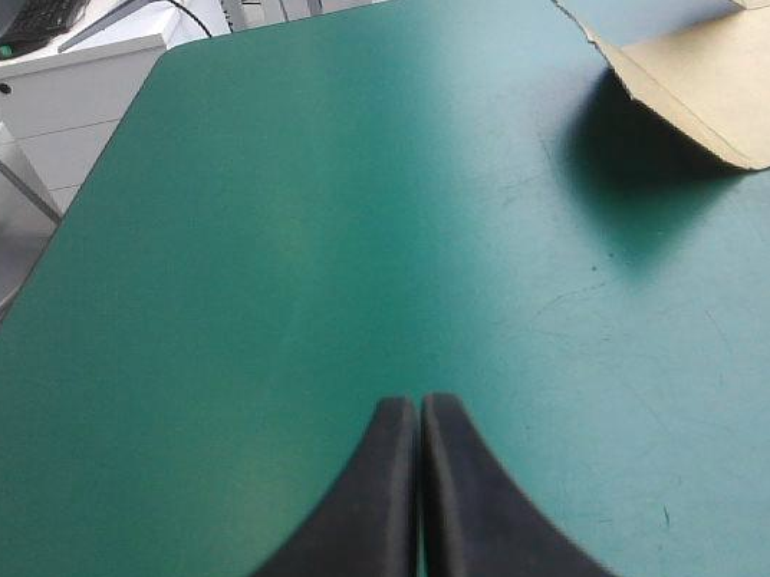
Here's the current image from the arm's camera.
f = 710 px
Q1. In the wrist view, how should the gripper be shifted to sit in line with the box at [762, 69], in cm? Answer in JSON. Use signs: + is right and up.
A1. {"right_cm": 23.1, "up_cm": 2.4}

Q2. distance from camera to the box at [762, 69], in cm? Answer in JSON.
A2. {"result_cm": 47.0}

